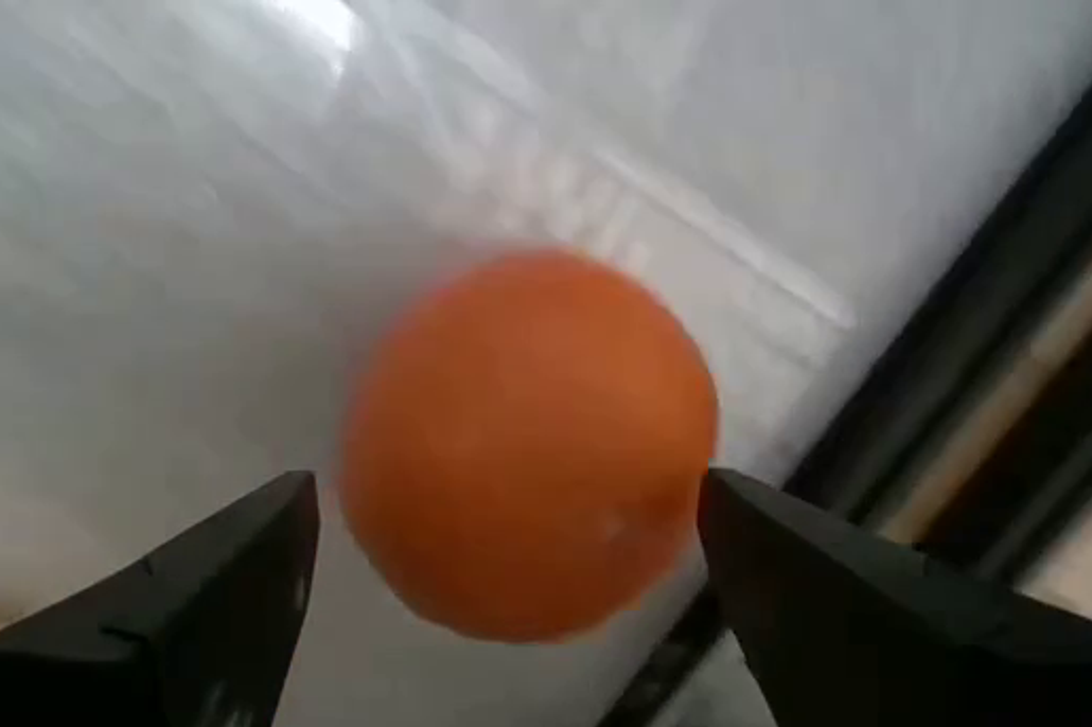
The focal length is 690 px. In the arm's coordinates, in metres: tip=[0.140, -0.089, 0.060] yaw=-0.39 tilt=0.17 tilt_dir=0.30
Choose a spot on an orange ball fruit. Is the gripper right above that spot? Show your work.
Orange ball fruit: at (526, 444)
Spot straight below the gripper: (501, 482)
Gap right in the image ≈ 0.004 m
Gap up in the image ≈ 0.006 m
Image right, in the arm's axes = (cos(yaw), sin(yaw)) = (cos(-0.39), sin(-0.39)) = (0.925, -0.380)
Image up, in the arm's axes = (-sin(yaw), cos(yaw)) = (0.380, 0.925)
Move = gap right × image right + gap up × image up = 0.004 × (0.925, -0.380) + 0.006 × (0.380, 0.925) = (0.006, 0.004) m
New position = tip + move = (0.140, -0.089) + (0.006, 0.004) = (0.146, -0.085) m
Length of the move = √(0.006² + 0.004²) = 0.007 m
Lined up (within 0.02 m)? 0.007 < 0.02, so yes
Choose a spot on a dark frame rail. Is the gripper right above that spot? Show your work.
Dark frame rail: at (946, 403)
Spot straight below the gripper: (501, 482)
Gap right in the image ≈ 0.145 m
Gap up in the image ≈ -0.008 m, after correcting for the viewing angle (in raw pixels, the point is above the landing spot)
Image right, in the arm's axes = (cos(yaw), sin(yaw)) = (cos(-0.39), sin(-0.39)) = (0.925, -0.380)
Image up, in the arm's axes = (-sin(yaw), cos(yaw)) = (0.380, 0.925)
Move = gap right × image right + gap up × image up = 0.145 × (0.925, -0.380) + (-0.008) × (0.380, 0.925) = (0.131, -0.062) m
New position = tip + move = (0.140, -0.089) + (0.131, -0.062) = (0.271, -0.151) m
Length of the move = √(0.131² + (-0.062)²) = 0.145 m
Lined up (within 0.02 m)? 0.145 ≥ 0.02, so no
